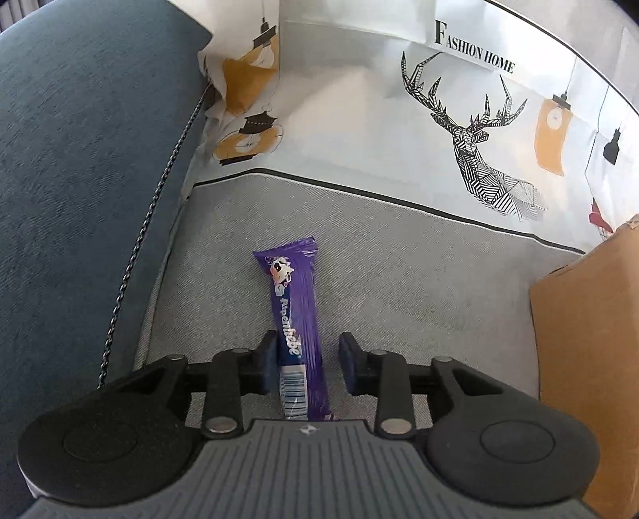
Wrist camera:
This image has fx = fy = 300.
**Give the depth of pixel (550, 236) relative to the camera. In cm, please. Leave out the unit.**
23.8

**Estimate the camera's range to the purple bar. In cm, please. Leave out the unit. Don't guess: give can't see it if it isn't shown.**
13.8

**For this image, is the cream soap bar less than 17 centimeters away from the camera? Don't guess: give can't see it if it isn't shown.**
can't see it

**What depth does the camera see pixel (157, 271) at, in cm? Leave out the unit.**
17.8

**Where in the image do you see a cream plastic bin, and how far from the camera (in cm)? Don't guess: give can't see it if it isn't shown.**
can't see it

